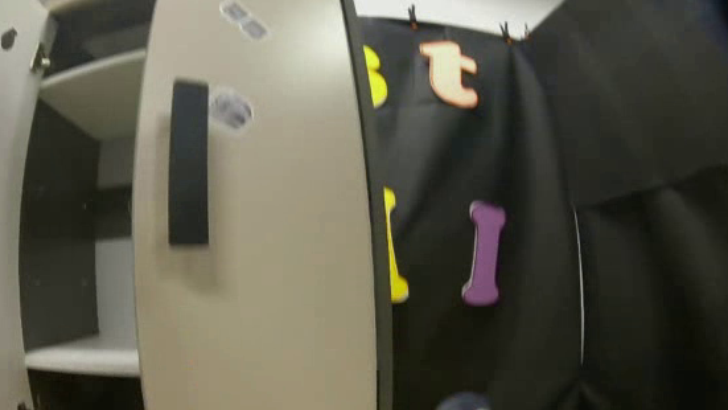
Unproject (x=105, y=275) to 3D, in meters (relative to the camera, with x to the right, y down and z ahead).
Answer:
(-0.510, 0.134, 0.663)

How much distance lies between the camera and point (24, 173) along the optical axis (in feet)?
1.455

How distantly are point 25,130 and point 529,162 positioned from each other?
1.164 meters

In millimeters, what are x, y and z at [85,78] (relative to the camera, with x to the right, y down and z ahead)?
(-397, -263, 473)

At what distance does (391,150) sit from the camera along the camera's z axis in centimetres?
101.2

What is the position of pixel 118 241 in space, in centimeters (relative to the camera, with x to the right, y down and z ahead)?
(-48.1, 5.8, 68.4)

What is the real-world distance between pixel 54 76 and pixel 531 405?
4.678 ft

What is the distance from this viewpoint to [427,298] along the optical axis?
37.27 inches

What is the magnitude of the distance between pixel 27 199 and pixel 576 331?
51.92 inches

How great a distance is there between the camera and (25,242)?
440 mm

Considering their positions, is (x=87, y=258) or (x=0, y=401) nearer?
(x=0, y=401)

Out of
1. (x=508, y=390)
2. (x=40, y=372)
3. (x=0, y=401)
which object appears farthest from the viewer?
(x=508, y=390)

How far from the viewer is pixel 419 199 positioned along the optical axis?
99.2cm

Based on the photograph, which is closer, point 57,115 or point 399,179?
point 57,115

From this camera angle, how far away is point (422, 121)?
1046mm

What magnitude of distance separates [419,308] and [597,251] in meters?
0.557

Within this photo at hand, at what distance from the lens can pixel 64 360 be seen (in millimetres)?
381

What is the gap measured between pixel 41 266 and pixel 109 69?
375mm

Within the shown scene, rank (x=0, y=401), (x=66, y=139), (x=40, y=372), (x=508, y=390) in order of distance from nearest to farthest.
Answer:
(x=0, y=401), (x=40, y=372), (x=66, y=139), (x=508, y=390)

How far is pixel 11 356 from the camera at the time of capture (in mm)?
343

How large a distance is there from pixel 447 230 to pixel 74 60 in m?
0.948

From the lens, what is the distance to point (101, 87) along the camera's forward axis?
51.2cm
